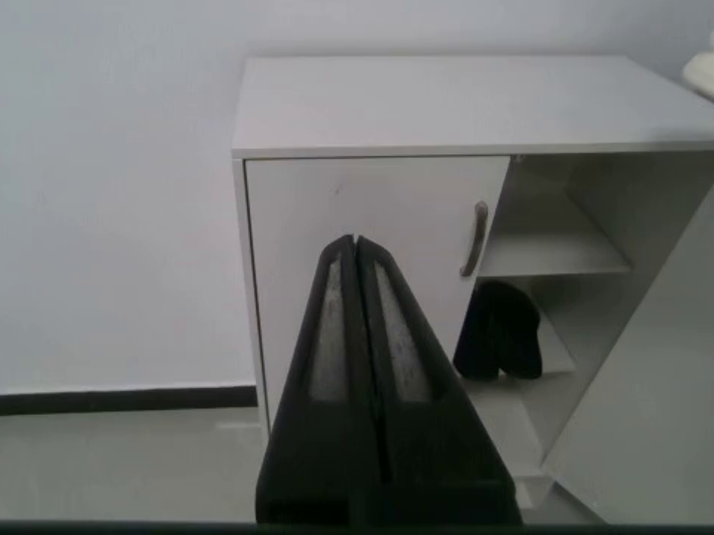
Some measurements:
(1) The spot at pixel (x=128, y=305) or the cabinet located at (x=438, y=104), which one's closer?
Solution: The cabinet located at (x=438, y=104)
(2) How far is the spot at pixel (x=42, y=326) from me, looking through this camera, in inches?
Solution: Approx. 35.0 in
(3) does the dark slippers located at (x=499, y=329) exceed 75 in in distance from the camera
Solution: No
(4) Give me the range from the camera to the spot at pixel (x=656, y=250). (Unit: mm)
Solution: Approx. 631 mm
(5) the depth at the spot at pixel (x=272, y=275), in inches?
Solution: Approx. 20.0 in
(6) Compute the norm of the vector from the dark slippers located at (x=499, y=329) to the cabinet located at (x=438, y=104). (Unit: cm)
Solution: Approx. 44.4 cm
